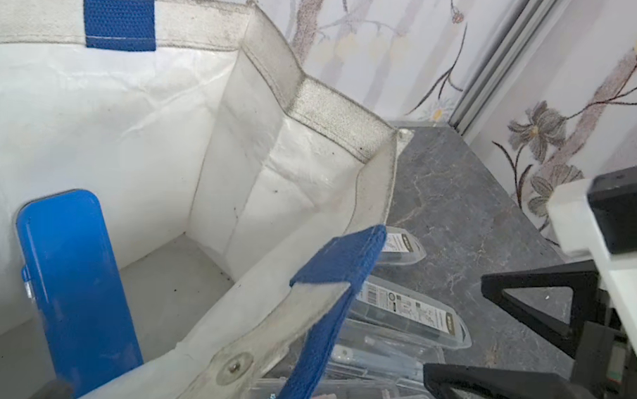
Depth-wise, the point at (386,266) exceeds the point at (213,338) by 12.9 inches.
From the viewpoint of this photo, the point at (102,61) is 10.3 inches away.
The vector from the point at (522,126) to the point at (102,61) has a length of 27.2 inches.
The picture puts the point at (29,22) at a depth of 9.1 inches.
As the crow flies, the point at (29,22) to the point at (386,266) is 15.5 inches.
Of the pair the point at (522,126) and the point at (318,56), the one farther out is the point at (522,126).
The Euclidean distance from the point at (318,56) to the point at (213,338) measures 19.5 inches.
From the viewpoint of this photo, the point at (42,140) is 10.8 inches away.
